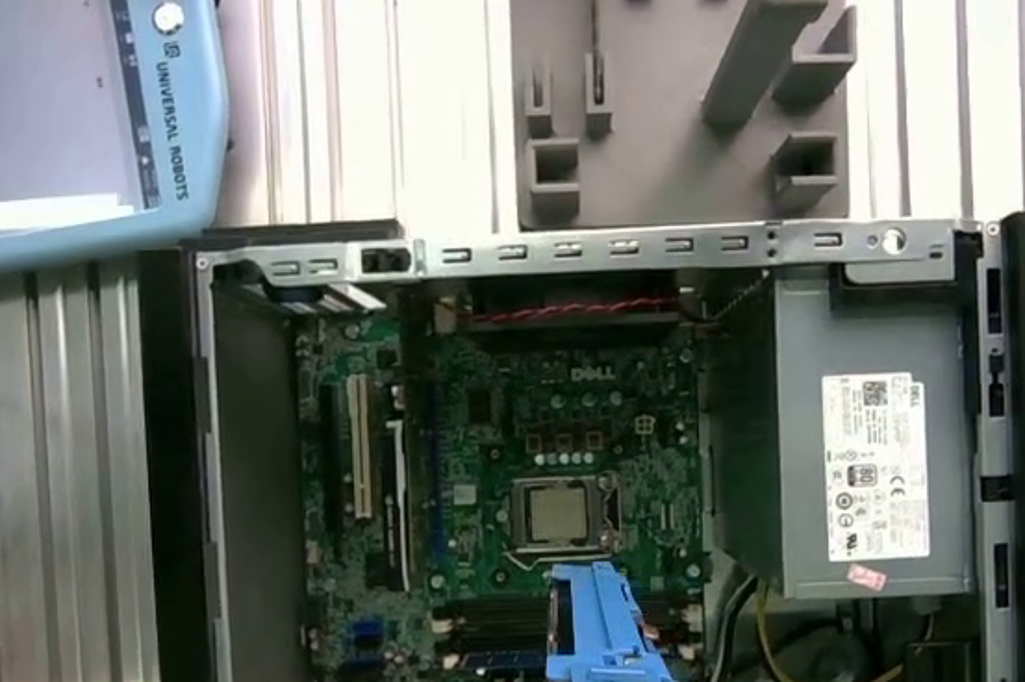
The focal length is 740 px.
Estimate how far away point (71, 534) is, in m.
0.47
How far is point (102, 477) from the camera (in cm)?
46.7
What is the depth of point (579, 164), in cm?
45.0
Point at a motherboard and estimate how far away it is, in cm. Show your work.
Pixel: (473, 462)
Opposite edges: (306, 512), (700, 501)
Span in the image = sqrt((700 - 306)^2 + (512 - 501)^2) = 394 px
Physical span ≈ 24.1 cm
Depth = focal length * physical span / span in the image = 740 * 24.1 / 394 = 45.3 cm
